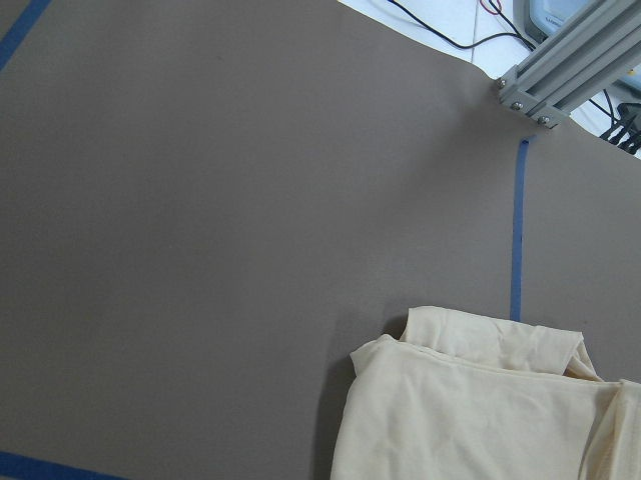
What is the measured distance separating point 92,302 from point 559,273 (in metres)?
0.360

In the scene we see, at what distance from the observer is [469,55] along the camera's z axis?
2.061ft

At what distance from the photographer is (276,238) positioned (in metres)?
0.313

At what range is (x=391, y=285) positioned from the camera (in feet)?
1.094

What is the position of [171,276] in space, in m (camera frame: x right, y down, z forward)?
(-0.089, 0.020, 0.279)

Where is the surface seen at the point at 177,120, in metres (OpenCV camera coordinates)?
(-0.097, -0.083, 0.317)

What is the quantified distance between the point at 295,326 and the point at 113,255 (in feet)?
0.384

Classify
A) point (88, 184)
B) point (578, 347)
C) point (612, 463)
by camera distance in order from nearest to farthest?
point (88, 184), point (612, 463), point (578, 347)

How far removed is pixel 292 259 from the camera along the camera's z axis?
0.312m

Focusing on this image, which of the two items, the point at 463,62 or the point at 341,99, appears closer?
the point at 341,99

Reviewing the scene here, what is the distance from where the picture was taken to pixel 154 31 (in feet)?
1.098

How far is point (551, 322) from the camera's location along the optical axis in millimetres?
377

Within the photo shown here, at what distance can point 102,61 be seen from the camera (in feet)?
1.021

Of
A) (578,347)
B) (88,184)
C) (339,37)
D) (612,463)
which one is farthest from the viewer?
(339,37)

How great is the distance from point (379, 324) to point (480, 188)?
163 mm

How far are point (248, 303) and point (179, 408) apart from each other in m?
0.071

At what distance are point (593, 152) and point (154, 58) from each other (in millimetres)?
425

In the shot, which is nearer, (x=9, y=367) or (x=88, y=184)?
(x=9, y=367)

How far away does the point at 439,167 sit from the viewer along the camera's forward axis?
39.1 cm

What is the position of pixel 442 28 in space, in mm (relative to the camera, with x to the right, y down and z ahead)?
(163, -289, 627)

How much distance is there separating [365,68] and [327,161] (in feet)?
0.349

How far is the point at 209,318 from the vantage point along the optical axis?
278 millimetres

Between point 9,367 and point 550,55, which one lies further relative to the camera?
point 550,55
